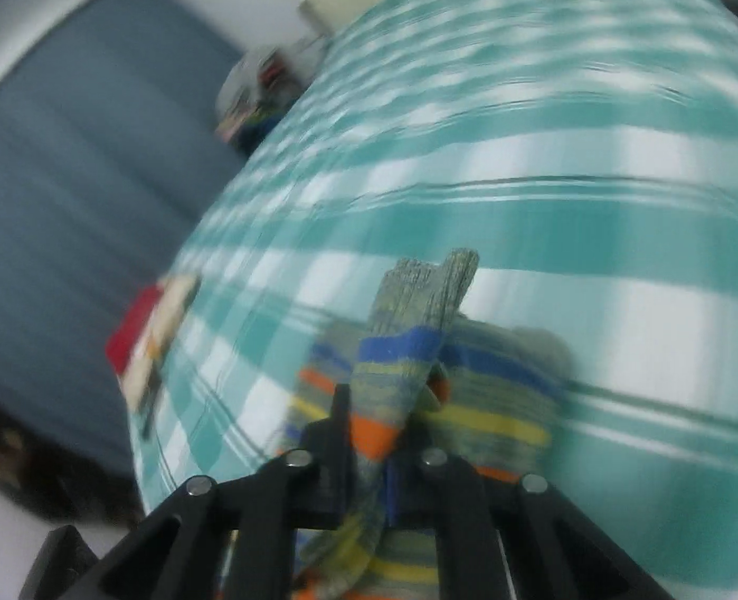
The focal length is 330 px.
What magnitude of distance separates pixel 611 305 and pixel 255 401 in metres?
0.353

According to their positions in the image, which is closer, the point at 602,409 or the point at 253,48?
the point at 602,409

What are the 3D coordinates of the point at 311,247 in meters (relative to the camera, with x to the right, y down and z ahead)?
(-0.078, -0.070, 0.432)

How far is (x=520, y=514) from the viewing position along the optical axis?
5.5 centimetres

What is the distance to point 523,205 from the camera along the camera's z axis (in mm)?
242

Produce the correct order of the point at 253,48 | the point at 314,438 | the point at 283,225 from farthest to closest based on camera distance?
1. the point at 253,48
2. the point at 283,225
3. the point at 314,438

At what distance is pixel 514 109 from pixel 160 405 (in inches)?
30.49

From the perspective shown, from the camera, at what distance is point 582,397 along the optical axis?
0.490 ft

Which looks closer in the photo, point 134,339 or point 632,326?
point 632,326

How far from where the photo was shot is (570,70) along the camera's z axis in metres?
0.298

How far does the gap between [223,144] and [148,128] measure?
49.9cm

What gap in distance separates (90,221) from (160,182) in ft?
1.547

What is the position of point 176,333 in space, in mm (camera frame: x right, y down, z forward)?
(-452, 75, 666)

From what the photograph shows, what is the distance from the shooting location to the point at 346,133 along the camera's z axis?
0.623 metres

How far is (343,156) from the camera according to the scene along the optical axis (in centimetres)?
55.5

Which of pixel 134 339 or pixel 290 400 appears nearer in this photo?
pixel 290 400

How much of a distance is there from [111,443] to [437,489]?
236.6cm

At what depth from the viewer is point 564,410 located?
15.4 cm

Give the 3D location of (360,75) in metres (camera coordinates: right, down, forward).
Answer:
(-0.024, -0.766, 0.918)

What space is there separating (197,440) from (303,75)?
2221 millimetres

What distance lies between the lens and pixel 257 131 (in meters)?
1.743

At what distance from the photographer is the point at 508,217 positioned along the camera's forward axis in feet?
0.808

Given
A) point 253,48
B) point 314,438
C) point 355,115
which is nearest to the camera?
point 314,438
